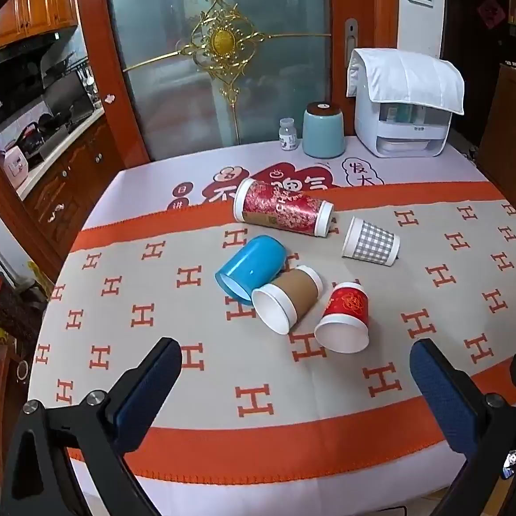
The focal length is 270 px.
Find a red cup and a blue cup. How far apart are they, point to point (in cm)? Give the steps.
Red cup: pixel (346, 302), depth ≈ 33.6 cm
Blue cup: pixel (261, 258), depth ≈ 39.5 cm
Offset in the image plane ≈ 12.7 cm
Depth offset = 39.5 − 33.6 = 5.9 cm
Total distance = √(offset in the image plane² + depth offset²) = √(12.7² + 5.9²) = 14.0 cm
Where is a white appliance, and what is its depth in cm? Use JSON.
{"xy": [386, 79], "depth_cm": 48.0}
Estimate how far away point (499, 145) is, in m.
1.535
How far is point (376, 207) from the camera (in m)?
0.537
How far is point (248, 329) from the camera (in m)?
0.381
